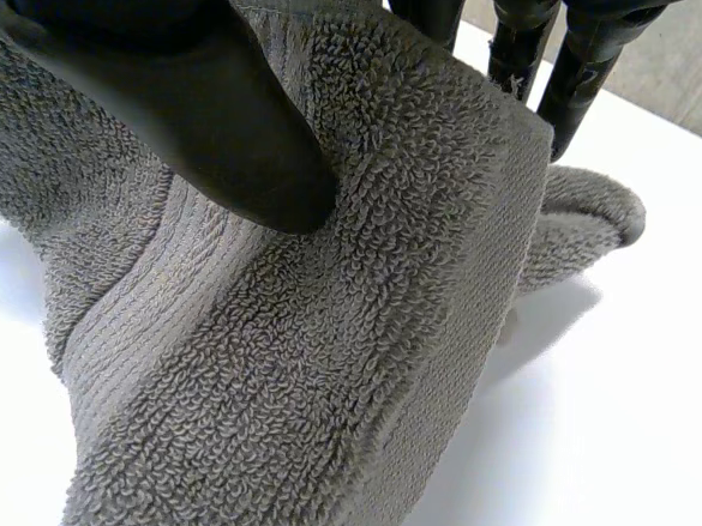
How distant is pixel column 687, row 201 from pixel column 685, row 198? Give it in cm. 0.8 centimetres.
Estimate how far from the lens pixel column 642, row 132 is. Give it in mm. 570 millimetres.
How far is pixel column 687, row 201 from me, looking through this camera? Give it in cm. 44.8 centimetres.
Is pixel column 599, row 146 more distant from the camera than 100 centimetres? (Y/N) N.
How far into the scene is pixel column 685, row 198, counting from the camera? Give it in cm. 45.4 centimetres.
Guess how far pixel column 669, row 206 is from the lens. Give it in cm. 43.7 centimetres.
